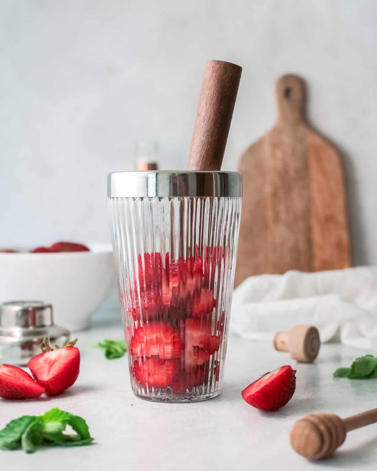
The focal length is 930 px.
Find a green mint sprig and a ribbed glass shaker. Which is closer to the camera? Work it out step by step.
Green mint sprig: pixel (113, 348), depth ≈ 81.6 cm
Ribbed glass shaker: pixel (176, 276), depth ≈ 63.7 cm
Depths: 63.7 < 81.6
Closer: ribbed glass shaker
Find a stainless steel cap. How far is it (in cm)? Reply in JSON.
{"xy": [174, 183], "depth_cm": 62.8}
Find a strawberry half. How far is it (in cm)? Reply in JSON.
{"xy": [271, 389], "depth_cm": 62.5}
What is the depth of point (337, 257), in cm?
105.3
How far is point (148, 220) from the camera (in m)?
0.64
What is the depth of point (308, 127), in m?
1.07
